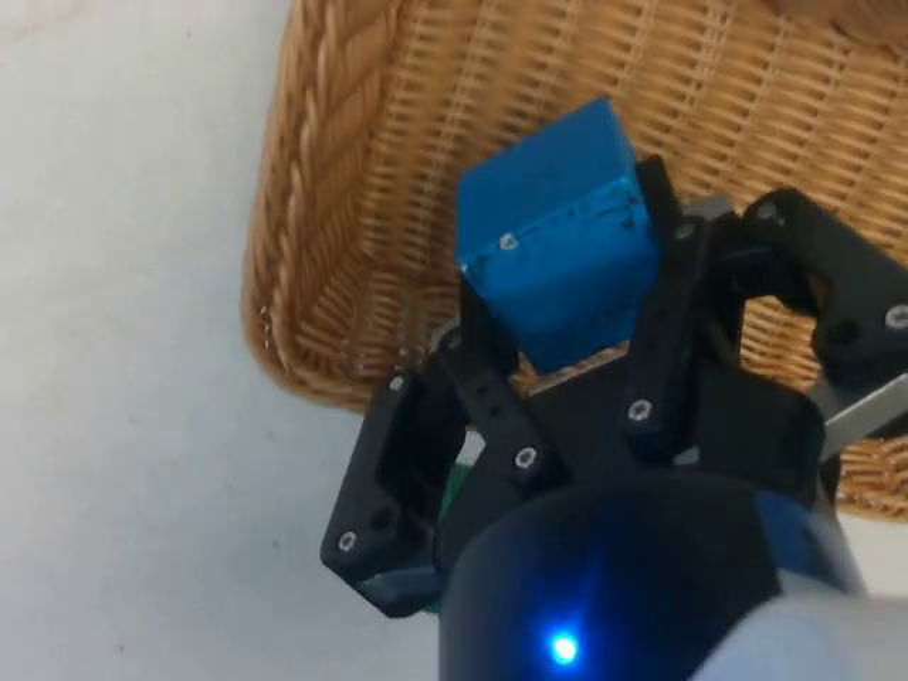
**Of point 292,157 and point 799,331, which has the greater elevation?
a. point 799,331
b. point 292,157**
b

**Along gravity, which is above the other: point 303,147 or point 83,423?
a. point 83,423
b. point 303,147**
b

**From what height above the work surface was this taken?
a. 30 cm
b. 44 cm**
a

